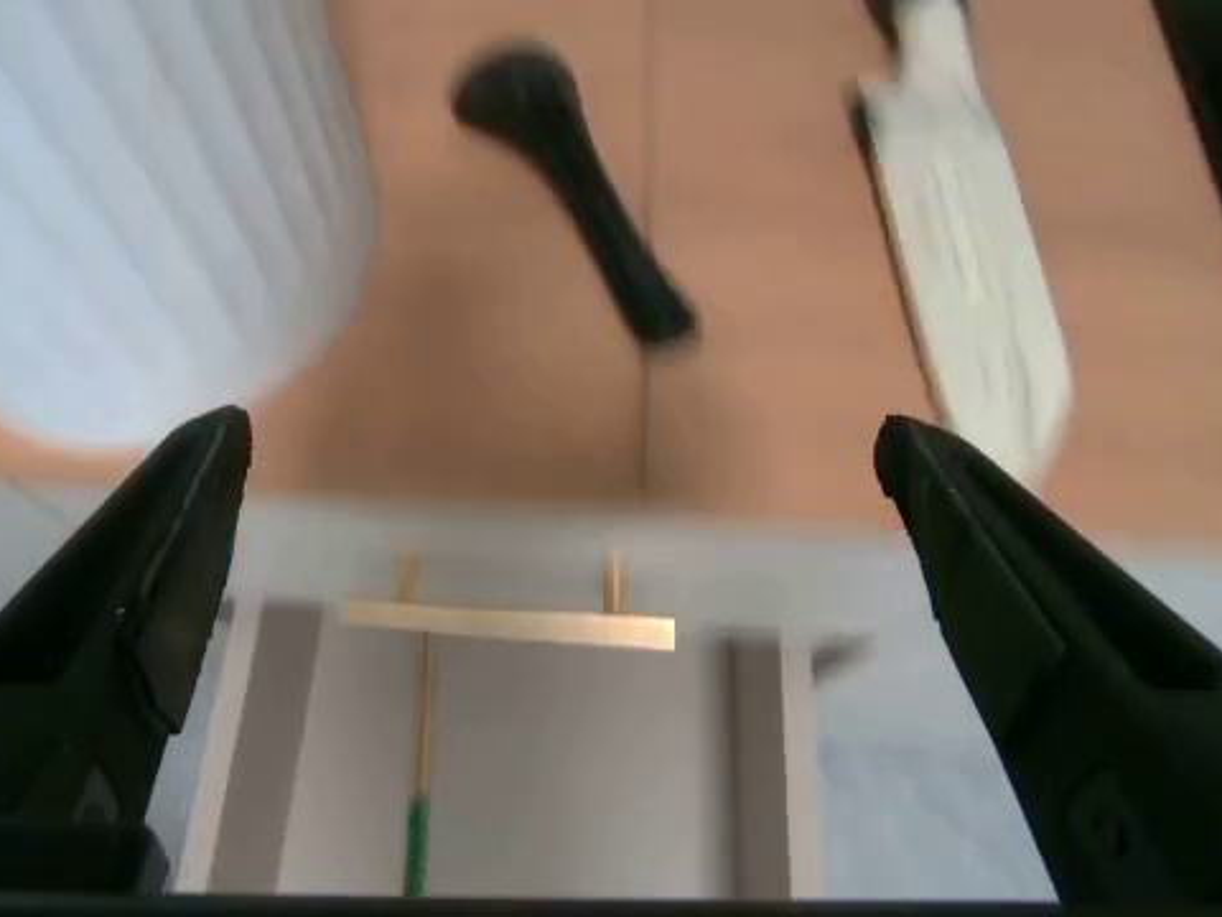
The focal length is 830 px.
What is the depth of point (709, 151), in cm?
35.3
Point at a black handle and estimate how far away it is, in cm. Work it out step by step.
Pixel: (515, 92)
Edges: (484, 59), (691, 311)
Size in the image = √((691 - 484)² + (311 - 59)²) = 326 px
Physical size ≈ 12.7 cm
Distance = focal length × physical size / size in the image = 830 × 12.7 / 326 = 32.3 cm
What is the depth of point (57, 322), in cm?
22.0
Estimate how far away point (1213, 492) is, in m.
0.278
